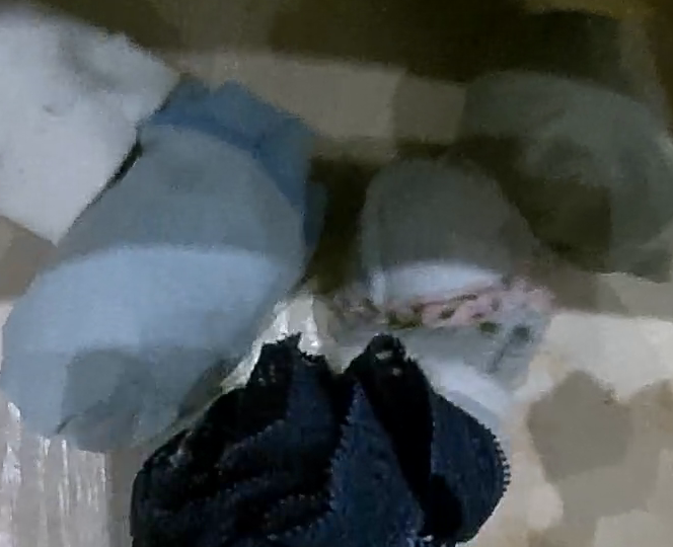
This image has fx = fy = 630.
the spot at pixel <457, 229> observed depth ... 174 millimetres
the spot at pixel <457, 229>–the spot at pixel <653, 512> distance ... 148 millimetres
the spot at pixel <356, 524> depth (from camera) ... 112 millimetres
